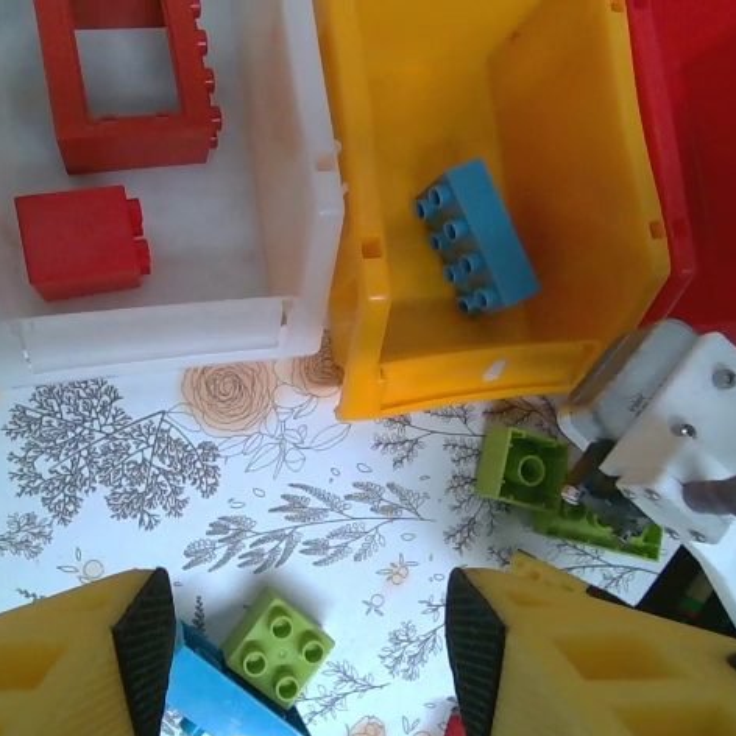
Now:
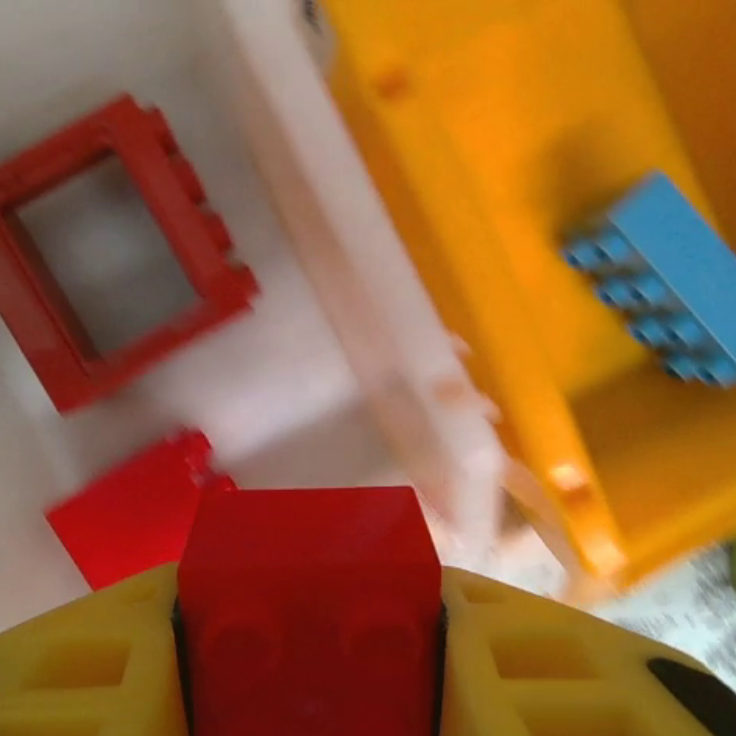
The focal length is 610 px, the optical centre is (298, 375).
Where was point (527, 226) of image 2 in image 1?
[400, 187]
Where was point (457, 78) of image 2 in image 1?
[383, 83]
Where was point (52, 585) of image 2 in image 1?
[7, 240]
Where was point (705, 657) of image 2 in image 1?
[444, 533]
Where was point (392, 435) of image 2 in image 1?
[273, 267]
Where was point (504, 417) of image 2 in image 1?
[350, 193]
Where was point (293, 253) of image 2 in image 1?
[246, 139]
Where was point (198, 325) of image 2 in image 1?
[176, 125]
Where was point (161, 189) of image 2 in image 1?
[184, 38]
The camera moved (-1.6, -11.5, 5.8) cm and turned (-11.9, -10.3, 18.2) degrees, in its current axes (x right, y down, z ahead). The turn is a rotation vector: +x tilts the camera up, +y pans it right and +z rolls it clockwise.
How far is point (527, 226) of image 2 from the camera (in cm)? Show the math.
In image 1: (400, 187)
Lens distortion: small
With the camera's turn undone = (400, 187) rotated by (11.9, 10.3, -18.2) degrees = (436, -19)
Parallax in y = -19 − 226 = -245 px
Pixels from centre = -19 − 375 = -394 px
Depth = (focal length × move down − pixels from centre × move ahead) / parallax = (610 × (-11.5) − (-394) × 5.8) / (-245) = (-7015 − (-2285.2)) / (-245) = -4729.8 / (-245) = 19.3 cm
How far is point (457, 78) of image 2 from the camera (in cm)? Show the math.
In image 1: (383, 83)
Lens distortion: small
With the camera's turn undone = (383, 83) rotated by (11.9, 10.3, -18.2) degrees = (381, -137)
Parallax in y = -137 − 78 = -215 px
Pixels from centre = -137 − 375 = -512 px
Depth = (focal length × move down − pixels from centre × move ahead) / parallax = (610 × (-11.5) − (-512) × 5.8) / (-215) = (-7015 − (-2969.6)) / (-215) = -4045.4 / (-215) = 18.8 cm
